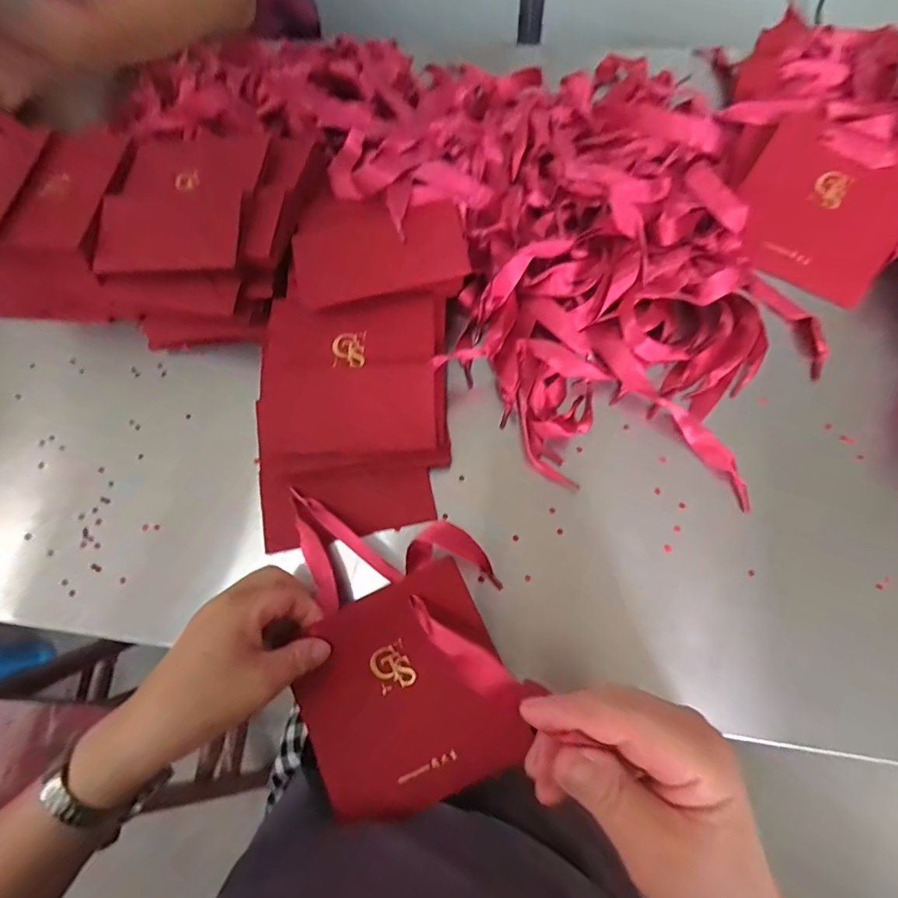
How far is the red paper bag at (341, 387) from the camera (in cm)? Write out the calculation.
Edges: (260, 377), (445, 377)
Physical size ≈ 15.1 cm
Size in the image = 445 - 260 = 185 px
Focal length ≈ 470 px
Depth = focal length · physical size / size in the image = 470 · 15.1 / 185 = 38.4 cm
